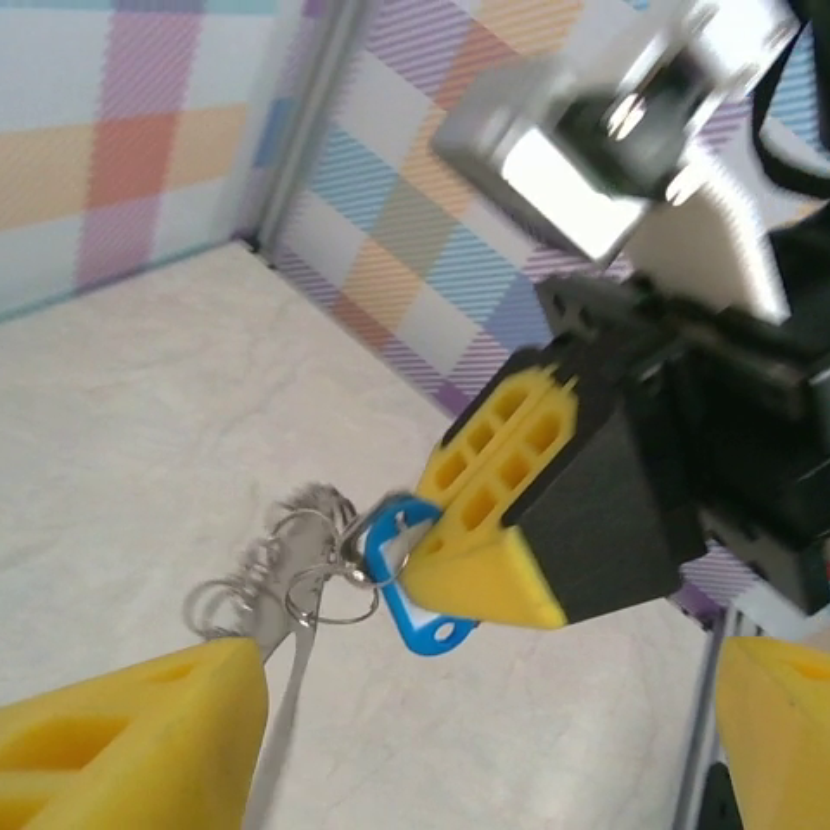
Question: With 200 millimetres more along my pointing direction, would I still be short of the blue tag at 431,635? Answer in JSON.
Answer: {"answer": false}

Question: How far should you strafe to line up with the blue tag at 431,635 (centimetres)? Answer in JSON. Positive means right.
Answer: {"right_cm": -1.5}

